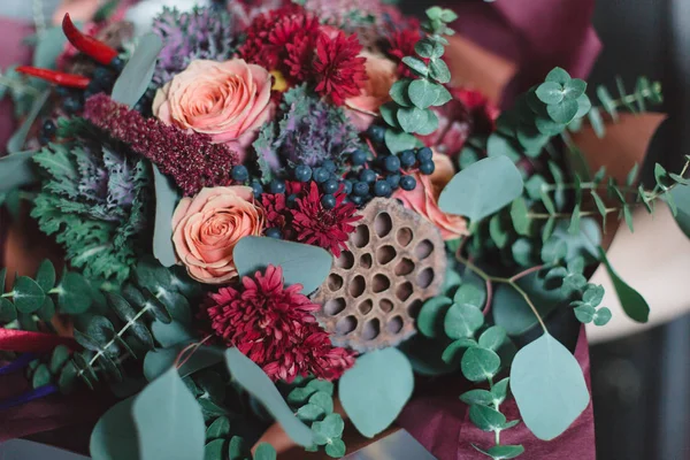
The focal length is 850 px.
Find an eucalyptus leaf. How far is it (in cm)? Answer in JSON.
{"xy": [547, 386], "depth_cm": 46.3}
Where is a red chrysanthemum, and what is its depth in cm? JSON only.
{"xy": [276, 328], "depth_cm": 43.2}
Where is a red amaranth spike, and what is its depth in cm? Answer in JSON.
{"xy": [165, 145], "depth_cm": 46.1}
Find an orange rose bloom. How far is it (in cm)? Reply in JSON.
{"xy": [217, 100], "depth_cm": 48.9}
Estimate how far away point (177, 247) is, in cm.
45.9
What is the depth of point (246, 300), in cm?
43.5
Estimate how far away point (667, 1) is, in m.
0.63
